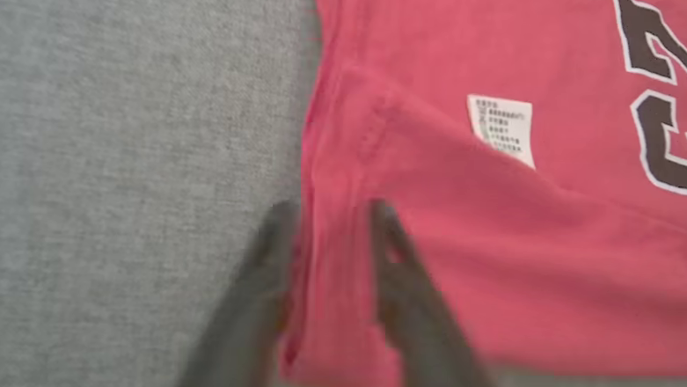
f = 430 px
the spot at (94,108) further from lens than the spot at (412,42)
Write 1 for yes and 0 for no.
0

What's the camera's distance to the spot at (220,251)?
0.111 meters

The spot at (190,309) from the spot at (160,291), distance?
0.009 meters

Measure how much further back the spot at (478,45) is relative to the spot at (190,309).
0.045 meters

